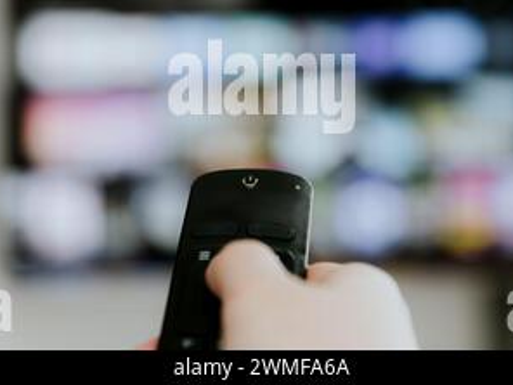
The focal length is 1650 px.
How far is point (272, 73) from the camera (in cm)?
62.7
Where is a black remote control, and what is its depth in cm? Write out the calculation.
Position in the image: (220, 226)
Opposite edges: (160, 349), (283, 172)
Apparent span = sqrt((283 - 160)^2 + (349 - 172)^2) = 216 px
Physical span ≈ 7.0 cm
Distance from the camera = focal length * physical span / apparent span = 1650 * 7.0 / 216 = 53.5 cm
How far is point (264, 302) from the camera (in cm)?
47.4
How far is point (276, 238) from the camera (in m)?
0.526
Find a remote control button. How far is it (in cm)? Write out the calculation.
Position in the image: (271, 231)
Opposite edges: (248, 229), (295, 234)
Apparent span = sqrt((295 - 248)^2 + (234 - 229)^2) = 47 px
Physical span ≈ 1.5 cm
Distance from the camera = focal length * physical span / apparent span = 1650 * 1.5 / 47 = 52.7 cm
